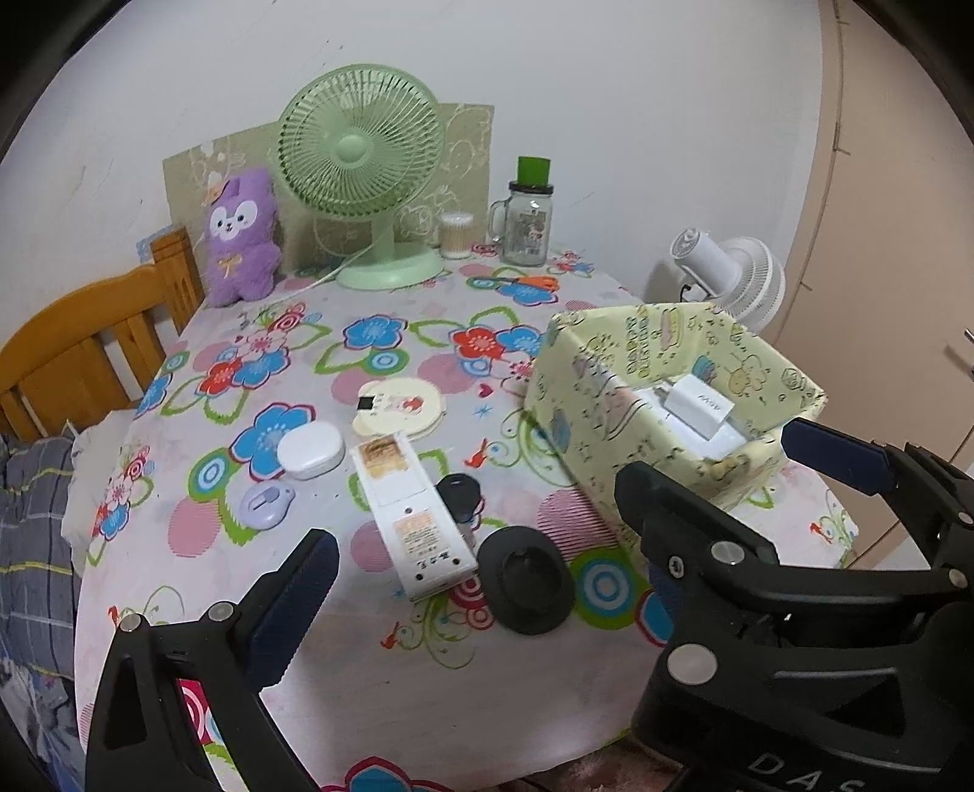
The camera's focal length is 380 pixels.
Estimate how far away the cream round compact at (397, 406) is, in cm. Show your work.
Actual size ≈ 7.6 cm
Edges: (357, 406), (445, 408)
Size in the image = √((445 - 357)² + (408 - 406)²) = 88 px
Distance = focal length · actual size / size in the image = 380 · 7.6 / 88 = 32.8 cm
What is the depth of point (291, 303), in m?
0.469
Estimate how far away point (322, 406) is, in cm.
31.5
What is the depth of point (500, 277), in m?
0.540
